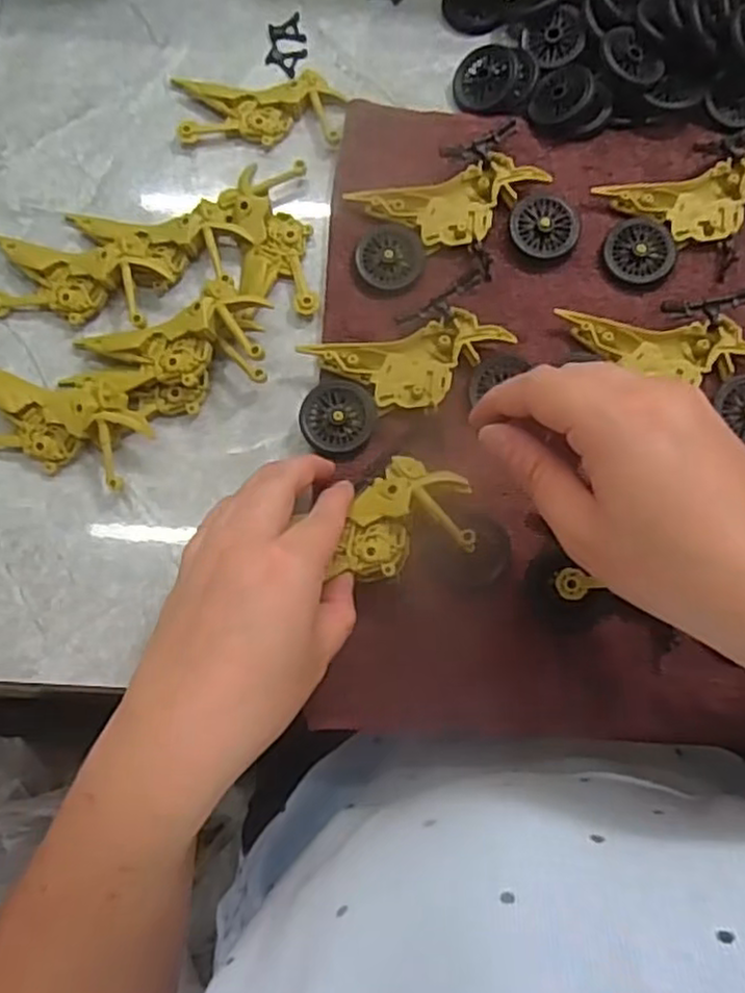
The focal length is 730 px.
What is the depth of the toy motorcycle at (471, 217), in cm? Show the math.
Endpoints: (355, 267), (553, 179)
Physical span ≈ 11.6 cm
Apparent span = √((553 − 355)² + (267 − 179)²) = 217 px
Depth = focal length × physical span / apparent span = 730 × 11.6 / 217 = 39.0 cm
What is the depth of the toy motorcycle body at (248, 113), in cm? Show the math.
Endpoints: (178, 140), (338, 132)
Physical span ≈ 9.3 cm
Apparent span = √((338 − 178)² + (140 − 132)²) = 160 px
Depth = focal length × physical span / apparent span = 730 × 9.3 / 160 = 42.4 cm
